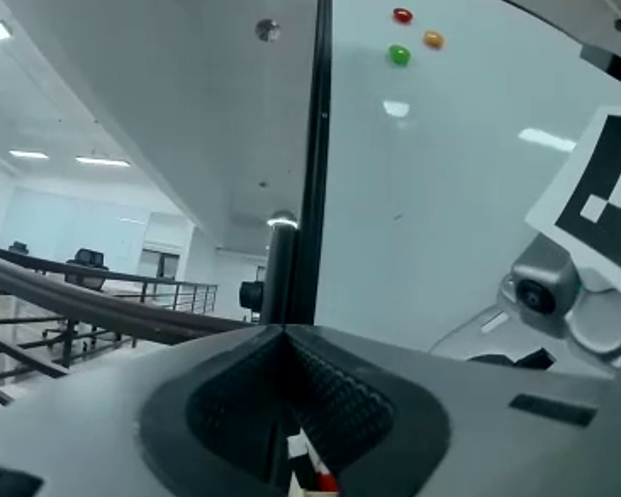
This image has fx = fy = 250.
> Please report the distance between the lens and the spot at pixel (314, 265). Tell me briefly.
0.20 metres or so.
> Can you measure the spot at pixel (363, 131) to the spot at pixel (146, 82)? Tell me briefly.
2.38 metres
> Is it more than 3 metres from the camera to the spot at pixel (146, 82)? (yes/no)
No.
